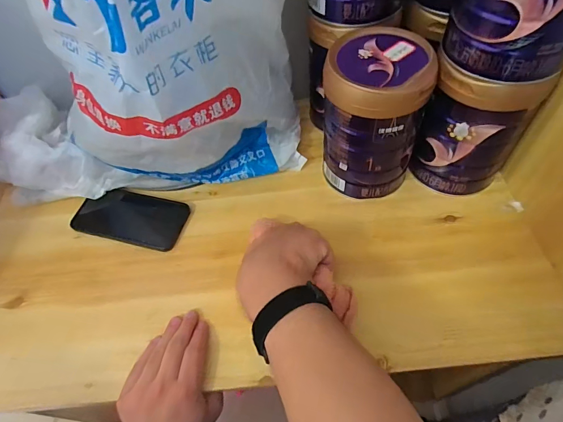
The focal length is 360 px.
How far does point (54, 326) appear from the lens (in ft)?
1.52

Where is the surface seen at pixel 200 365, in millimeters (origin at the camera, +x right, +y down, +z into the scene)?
(-90, 170, 399)

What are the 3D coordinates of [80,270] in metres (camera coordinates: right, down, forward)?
(-0.278, 0.083, 0.500)

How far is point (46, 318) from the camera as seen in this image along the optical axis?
0.47 m

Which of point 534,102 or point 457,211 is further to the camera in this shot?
point 457,211

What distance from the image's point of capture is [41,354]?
450 mm

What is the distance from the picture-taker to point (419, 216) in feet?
1.66

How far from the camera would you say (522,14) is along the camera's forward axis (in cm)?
31.7

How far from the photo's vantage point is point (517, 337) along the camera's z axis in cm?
41.4

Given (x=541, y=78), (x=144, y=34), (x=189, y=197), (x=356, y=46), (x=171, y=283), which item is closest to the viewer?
(x=144, y=34)

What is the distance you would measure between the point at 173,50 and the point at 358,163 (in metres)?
0.27

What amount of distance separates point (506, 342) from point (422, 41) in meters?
0.36

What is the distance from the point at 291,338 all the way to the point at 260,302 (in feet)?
0.15

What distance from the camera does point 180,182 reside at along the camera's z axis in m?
0.56

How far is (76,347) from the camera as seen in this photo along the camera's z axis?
1.483 feet

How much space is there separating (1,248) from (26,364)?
0.611 ft

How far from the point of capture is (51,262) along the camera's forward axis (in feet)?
1.68

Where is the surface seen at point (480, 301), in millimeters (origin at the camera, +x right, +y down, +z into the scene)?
(242, 110, 439)

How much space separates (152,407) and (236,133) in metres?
0.34

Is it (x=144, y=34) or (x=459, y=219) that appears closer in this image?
(x=144, y=34)

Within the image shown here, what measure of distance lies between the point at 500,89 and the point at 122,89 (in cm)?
39.4

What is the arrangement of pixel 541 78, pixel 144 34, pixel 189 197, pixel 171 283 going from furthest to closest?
pixel 189 197
pixel 171 283
pixel 541 78
pixel 144 34

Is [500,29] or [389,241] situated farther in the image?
[389,241]
